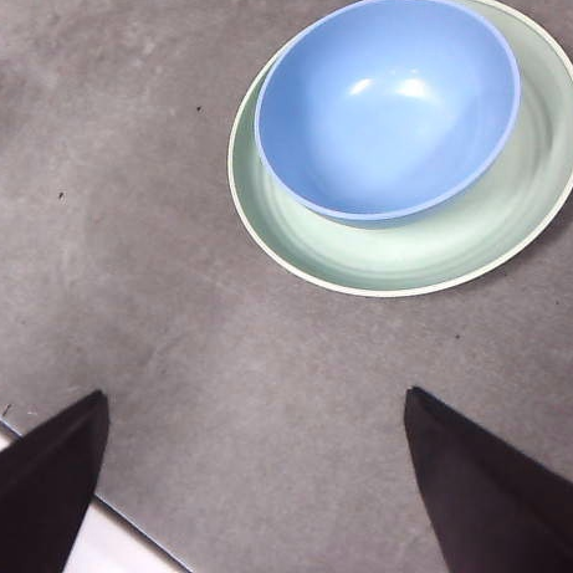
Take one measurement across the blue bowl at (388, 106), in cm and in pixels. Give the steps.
Actual span ≈ 13.9 cm
Edges: (268, 167), (509, 46)
Span in the image = √((509 - 268)² + (167 - 46)²) = 270 px
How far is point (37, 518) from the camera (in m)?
0.09
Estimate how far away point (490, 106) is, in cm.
31.3
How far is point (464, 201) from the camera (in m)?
0.33
